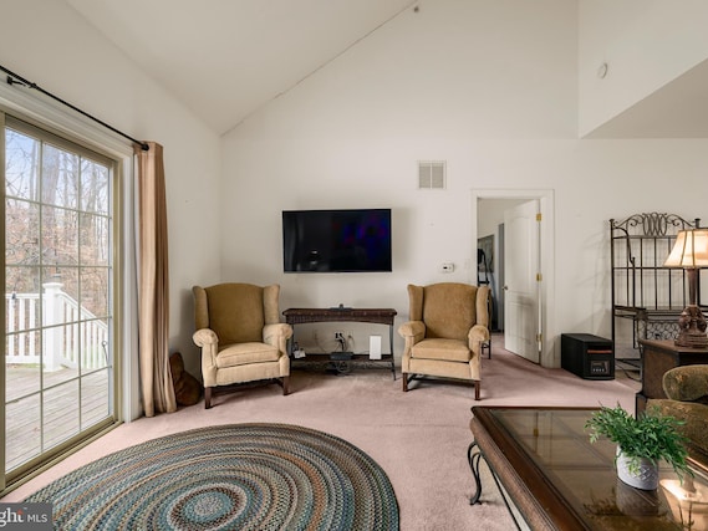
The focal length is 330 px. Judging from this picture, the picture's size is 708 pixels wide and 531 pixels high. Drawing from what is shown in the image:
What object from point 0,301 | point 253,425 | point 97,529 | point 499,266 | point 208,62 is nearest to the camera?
point 97,529

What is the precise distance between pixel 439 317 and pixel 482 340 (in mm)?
635

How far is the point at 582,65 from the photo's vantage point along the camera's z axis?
3597mm

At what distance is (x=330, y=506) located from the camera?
60.2 inches

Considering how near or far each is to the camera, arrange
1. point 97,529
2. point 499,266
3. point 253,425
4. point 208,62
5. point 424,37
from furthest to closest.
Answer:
1. point 499,266
2. point 424,37
3. point 208,62
4. point 253,425
5. point 97,529

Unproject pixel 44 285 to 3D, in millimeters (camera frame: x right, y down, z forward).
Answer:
(-1823, 117, 1997)

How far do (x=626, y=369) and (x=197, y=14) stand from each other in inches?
206

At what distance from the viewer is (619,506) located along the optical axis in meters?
0.96

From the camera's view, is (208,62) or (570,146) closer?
(208,62)

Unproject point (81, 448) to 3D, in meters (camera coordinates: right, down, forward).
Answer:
(-1.69, 1.14, 2.10)

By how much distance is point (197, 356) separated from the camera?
3.39 metres

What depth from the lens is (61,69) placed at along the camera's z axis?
1.95m

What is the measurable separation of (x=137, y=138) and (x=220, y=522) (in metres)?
2.63

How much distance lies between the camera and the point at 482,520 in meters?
1.42

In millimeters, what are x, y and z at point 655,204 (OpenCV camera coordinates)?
(3491, -707, 3678)

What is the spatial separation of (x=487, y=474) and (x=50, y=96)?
3.12 metres

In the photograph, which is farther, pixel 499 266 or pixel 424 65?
pixel 499 266

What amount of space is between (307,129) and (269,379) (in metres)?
2.80

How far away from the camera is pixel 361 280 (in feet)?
12.8

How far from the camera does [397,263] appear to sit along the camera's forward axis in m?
3.89

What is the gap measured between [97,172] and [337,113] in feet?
8.06

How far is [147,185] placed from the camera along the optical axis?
8.28 ft

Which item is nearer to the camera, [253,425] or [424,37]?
[253,425]
